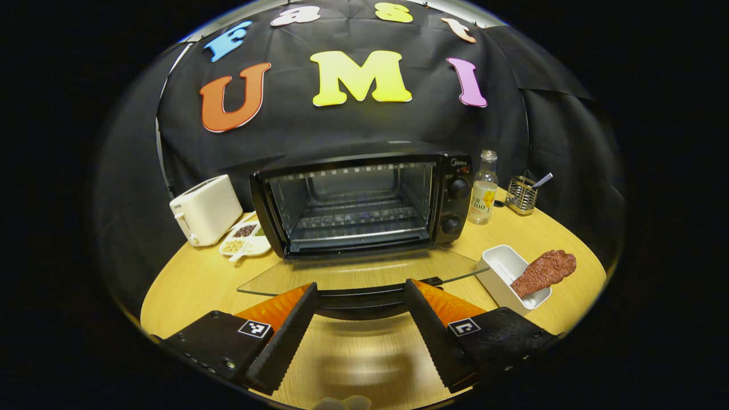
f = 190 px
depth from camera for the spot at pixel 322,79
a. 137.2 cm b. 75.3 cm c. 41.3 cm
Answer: c.
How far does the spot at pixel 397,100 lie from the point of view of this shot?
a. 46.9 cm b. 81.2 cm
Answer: a.
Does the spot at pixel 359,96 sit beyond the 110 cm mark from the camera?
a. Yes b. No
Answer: b.
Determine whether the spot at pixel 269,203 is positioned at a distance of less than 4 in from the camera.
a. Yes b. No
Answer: b.
